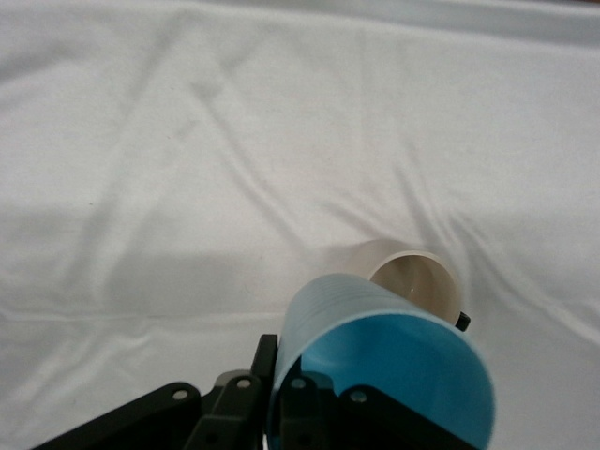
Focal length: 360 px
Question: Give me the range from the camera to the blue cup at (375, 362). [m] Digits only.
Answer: 0.202

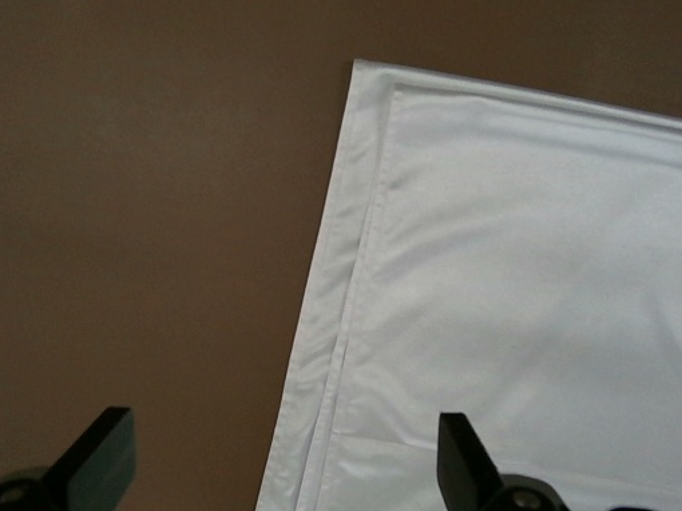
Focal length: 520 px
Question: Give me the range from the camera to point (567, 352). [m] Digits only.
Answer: 0.520

